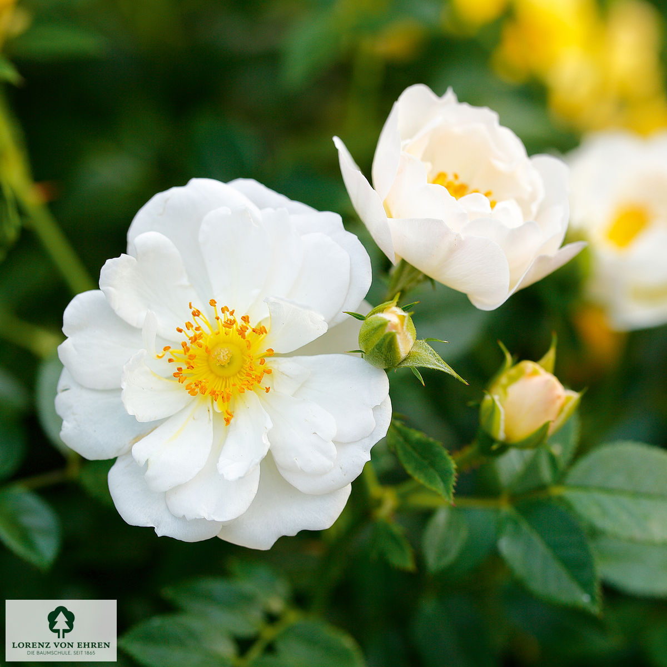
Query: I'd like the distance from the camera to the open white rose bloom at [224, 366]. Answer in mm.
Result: In camera coordinates, the open white rose bloom at [224, 366] has a depth of 158 mm.
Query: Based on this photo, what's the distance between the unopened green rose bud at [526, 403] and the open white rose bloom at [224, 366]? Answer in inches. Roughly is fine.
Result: The direct distance between the unopened green rose bud at [526, 403] and the open white rose bloom at [224, 366] works out to 2 in.
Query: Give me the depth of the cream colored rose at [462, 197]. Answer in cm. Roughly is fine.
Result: The cream colored rose at [462, 197] is at a depth of 16 cm.
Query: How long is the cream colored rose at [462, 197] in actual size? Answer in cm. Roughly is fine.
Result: The longest side of the cream colored rose at [462, 197] is approximately 4 cm.
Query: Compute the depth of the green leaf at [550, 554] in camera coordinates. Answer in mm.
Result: Looking through the camera, the green leaf at [550, 554] is about 161 mm away.
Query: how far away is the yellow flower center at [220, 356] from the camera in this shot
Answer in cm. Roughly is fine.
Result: In camera coordinates, the yellow flower center at [220, 356] has a depth of 16 cm.
